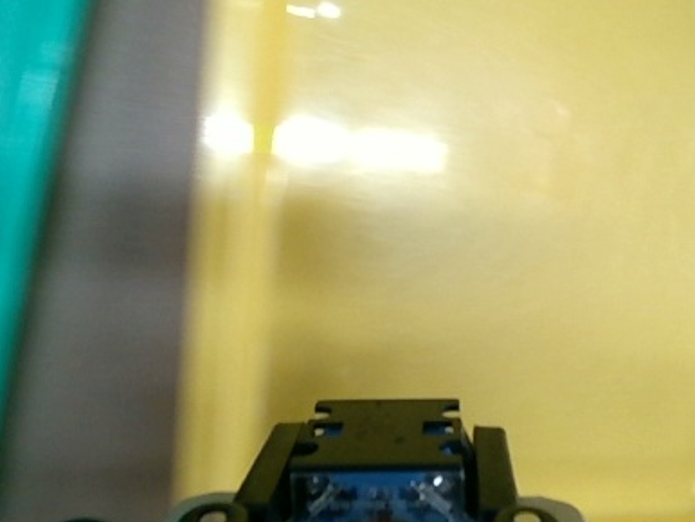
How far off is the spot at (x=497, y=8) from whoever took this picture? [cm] 27.1
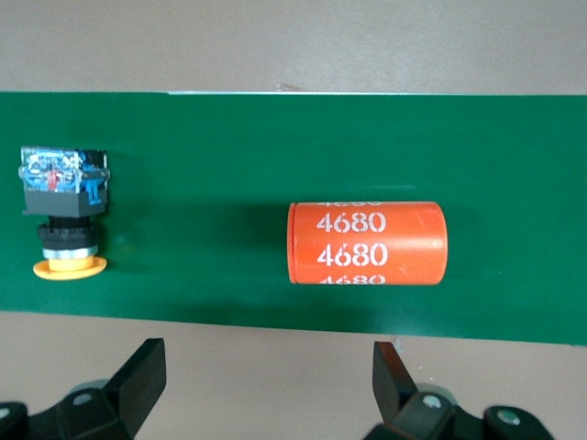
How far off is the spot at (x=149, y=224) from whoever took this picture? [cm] 22.7
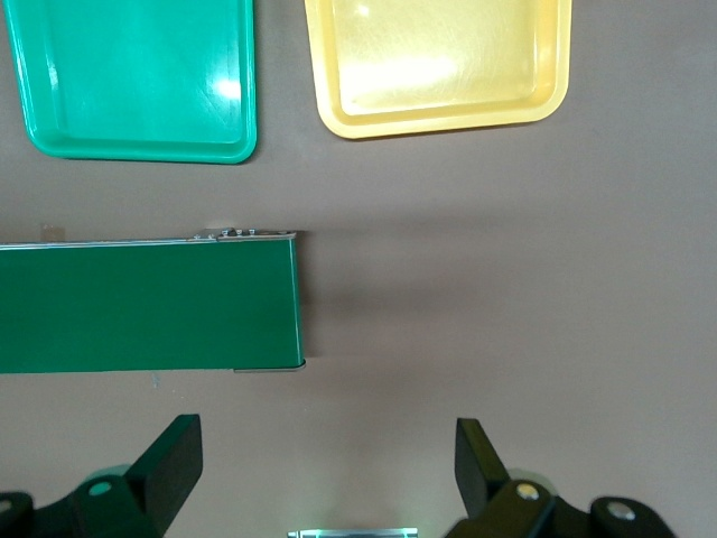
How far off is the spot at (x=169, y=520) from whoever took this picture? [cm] 12.6
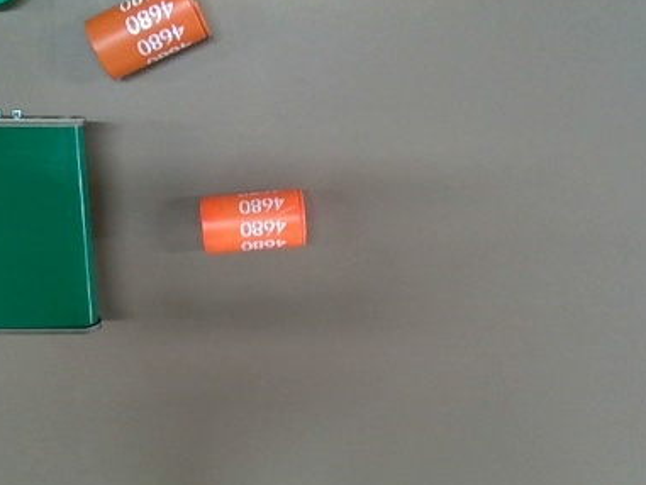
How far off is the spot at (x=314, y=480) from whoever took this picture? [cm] 62.5
